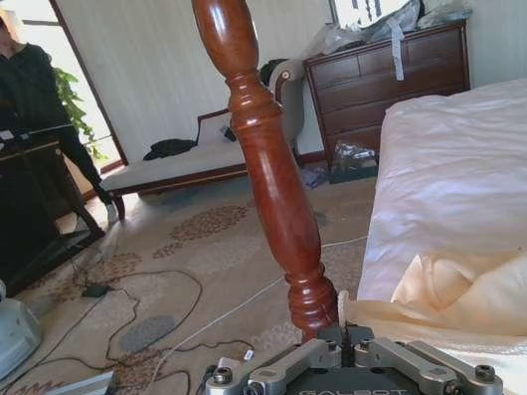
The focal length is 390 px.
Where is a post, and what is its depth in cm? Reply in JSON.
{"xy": [267, 170], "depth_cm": 64.6}
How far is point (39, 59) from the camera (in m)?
3.035
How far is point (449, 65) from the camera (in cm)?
280.7
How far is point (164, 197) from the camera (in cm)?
386.0
